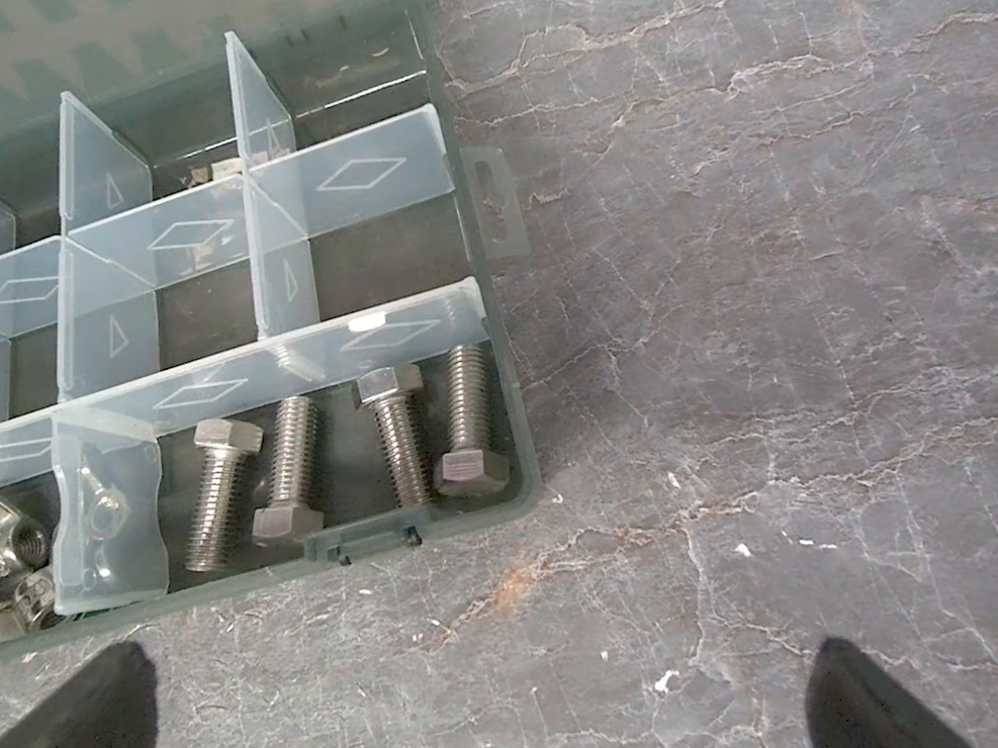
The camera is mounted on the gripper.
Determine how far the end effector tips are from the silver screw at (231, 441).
The silver screw at (231, 441) sits 7.1 inches from the gripper's fingertips.
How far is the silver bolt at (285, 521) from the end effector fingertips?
Right now, the silver bolt at (285, 521) is 6.2 inches from the gripper tips.
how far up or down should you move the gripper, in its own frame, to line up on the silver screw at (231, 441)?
The gripper's vertical error to the silver screw at (231, 441), expressed in its own frame, is 2.6 inches down.
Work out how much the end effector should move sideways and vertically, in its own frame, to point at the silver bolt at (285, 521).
The in-plane displacement from the gripper axis to the silver bolt at (285, 521) amounts to 2.6 inches left and 3.2 inches down.
